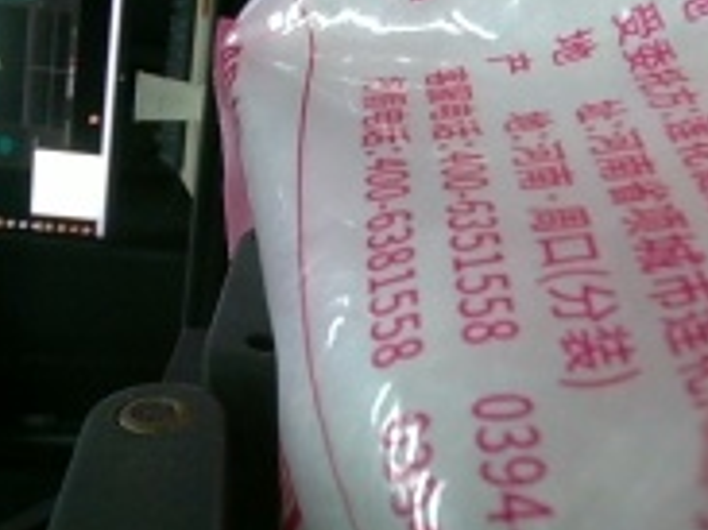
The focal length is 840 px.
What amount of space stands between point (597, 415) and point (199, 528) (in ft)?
0.111

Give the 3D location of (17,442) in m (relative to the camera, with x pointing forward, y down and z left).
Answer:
(1.913, 0.407, 0.768)

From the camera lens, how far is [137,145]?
1.779 metres

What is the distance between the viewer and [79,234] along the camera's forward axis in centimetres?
180.1

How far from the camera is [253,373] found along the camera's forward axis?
0.090 metres

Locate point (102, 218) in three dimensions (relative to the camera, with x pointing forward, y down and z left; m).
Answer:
(1.801, -0.099, 0.536)

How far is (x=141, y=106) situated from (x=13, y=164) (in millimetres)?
500

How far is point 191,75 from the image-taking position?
1339 mm

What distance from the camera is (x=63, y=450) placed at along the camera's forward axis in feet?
6.315

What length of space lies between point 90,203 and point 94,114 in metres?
0.186

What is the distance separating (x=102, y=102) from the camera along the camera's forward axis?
175.5cm

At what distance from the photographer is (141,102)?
140.0 cm

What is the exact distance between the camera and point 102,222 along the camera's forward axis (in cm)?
180.3

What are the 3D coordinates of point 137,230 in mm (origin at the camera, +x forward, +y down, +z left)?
(1813, -74, 465)

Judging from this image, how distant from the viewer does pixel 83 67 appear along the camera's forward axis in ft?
5.702
